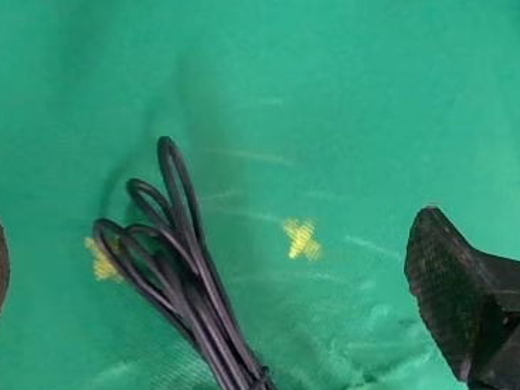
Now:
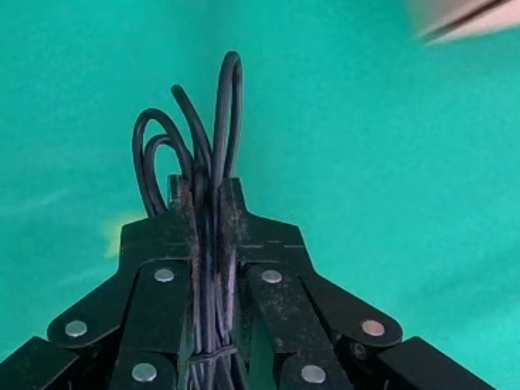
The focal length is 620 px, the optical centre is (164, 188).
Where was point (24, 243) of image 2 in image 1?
[204, 235]
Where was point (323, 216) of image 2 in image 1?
[505, 242]
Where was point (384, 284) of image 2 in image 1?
out of view
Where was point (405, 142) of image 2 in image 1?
out of view
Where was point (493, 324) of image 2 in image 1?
out of view
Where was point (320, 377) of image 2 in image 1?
on the gripper
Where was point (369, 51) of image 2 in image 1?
out of view
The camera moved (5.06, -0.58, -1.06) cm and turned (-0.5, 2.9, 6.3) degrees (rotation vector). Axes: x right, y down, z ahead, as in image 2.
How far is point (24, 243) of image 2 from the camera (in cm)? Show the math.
Same point in image 1: (204, 235)
Lens distortion: small
Without the rotation = (204, 235) rotated by (0.5, -2.9, -6.3) degrees = (177, 227)
Shift in x = 177 − 24 = 153 px
Pixels from centre = 177 − 164 = 13 px
Depth = (focal length × move right − pixels from centre × move ahead) / shift = (620 × 5.06 − 13 × (-1.06)) / 153 = (3137.2 − (-13.78)) / 153 = 3150.98 / 153 = 20.6 cm
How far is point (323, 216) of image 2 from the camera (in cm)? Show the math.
Same point in image 1: (505, 242)
Lens distortion: small
Without the rotation = (505, 242) rotated by (0.5, -2.9, -6.3) degrees = (469, 200)
Shift in x = 469 − 323 = 146 px
Pixels from centre = 469 − 164 = 305 px
Depth = (focal length × move right − pixels from centre × move ahead) / shift = (620 × 5.06 − 305 × (-1.06)) / 146 = (3137.2 − (-323.3)) / 146 = 3460.5 / 146 = 23.7 cm
